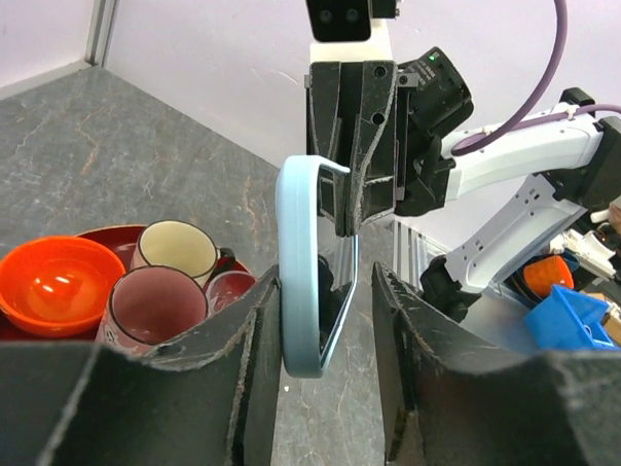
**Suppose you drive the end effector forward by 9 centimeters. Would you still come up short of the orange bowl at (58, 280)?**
Yes.

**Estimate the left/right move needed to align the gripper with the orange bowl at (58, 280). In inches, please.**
Left: 11.4 inches.

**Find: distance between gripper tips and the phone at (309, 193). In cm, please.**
~3.7 centimeters.

